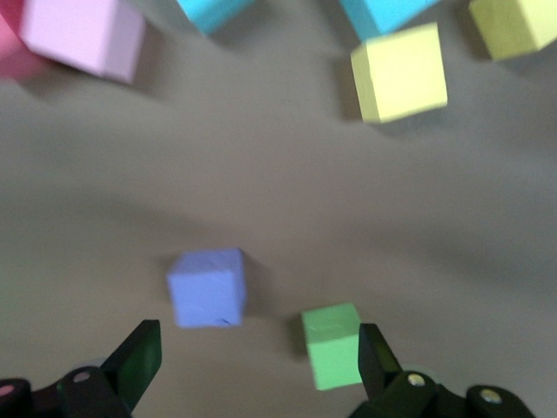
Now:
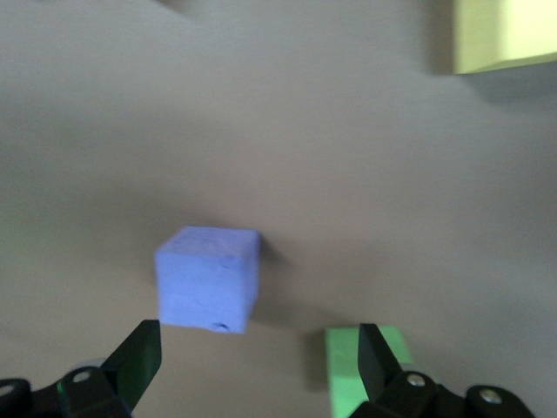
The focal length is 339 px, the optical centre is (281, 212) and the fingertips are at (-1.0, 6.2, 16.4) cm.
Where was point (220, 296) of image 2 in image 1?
[220, 300]
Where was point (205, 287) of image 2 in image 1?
[208, 295]
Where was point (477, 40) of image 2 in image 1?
[367, 102]
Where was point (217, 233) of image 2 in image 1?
[210, 256]
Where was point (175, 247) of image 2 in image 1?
[183, 271]
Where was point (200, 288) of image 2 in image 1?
[204, 297]
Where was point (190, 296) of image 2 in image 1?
[198, 304]
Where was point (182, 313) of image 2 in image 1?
[194, 317]
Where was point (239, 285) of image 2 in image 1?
[232, 290]
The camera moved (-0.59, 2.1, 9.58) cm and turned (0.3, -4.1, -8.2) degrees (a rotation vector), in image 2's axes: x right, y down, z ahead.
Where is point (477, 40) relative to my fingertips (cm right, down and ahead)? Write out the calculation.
Same point in image 1: (367, 102)
Lens distortion: small
Corrected for the turn = (367, 102) rotated by (-0.3, 4.1, 8.2) degrees = (408, 117)
Disparity in y = 117 − 40 = 77 px
Pixels from centre = 117 − 212 = -95 px
Depth = (focal length × move down − pixels from centre × move ahead) / disparity = (339 × 2.1 − (-95) × 9.58) / 77 = (711.9 − (-910.1)) / 77 = 1622 / 77 = 21.1 cm
Right of the camera ≈ 12.4 cm
Down from the camera ≈ -10.9 cm
From the fingertips = (right, down, depth) − fingertips = (12.4, -10.9, 21.1) − (-1.0, 6.2, 16.4) = (13.4, -17.1, 4.7) cm
If I closed now, would that point be between the fingertips? no
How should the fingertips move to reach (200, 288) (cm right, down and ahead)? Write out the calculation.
Same point in image 1: (204, 297)
Lens distortion: small
Corrected for the turn = (204, 297) rotated by (-0.3, 4.1, 8.2) degrees = (218, 288)
Disparity in x = 218 − 200 = 18 px
Pixels from centre = 218 − 281 = -63 px
Depth = (focal length × move right − pixels from centre × move ahead) / disparity = (339 × (-0.59) − (-63) × 9.58) / 18 = (-200.01 − (-603.54)) / 18 = 403.53 / 18 = 22.4 cm
Right of the camera = (x − centre x) × depth / focal length = (200 − 281) × 22.4 / 339 = -5.4 cm
Down from the camera = (y − centre y) × depth / focal length = (288 − 212) × 22.4 / 339 = 5.0 cm
From the fingertips = (right, down, depth) − fingertips = (-5.4, 5.0, 22.4) − (-1.0, 6.2, 16.4) = (-4.4, -1.2, 6.0) cm
If I closed now, would that point be between the fingertips? no
